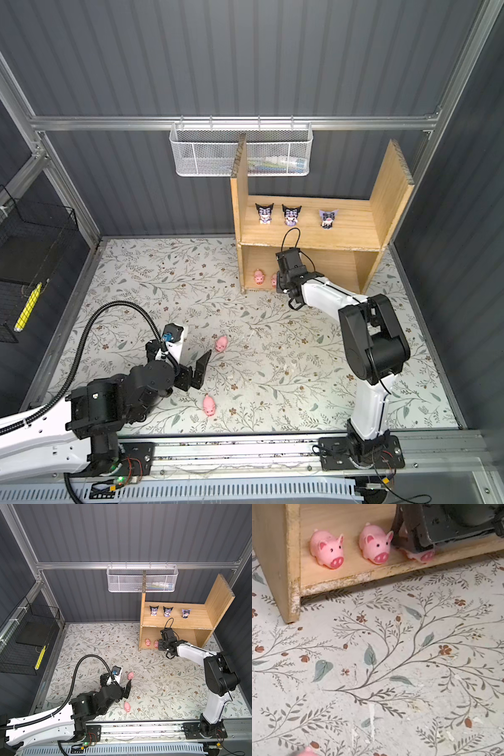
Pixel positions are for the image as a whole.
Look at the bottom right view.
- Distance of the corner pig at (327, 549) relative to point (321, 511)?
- 4.9 inches.
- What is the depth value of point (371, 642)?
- 16.7 inches.
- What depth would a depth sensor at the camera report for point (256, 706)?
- 13.1 inches.
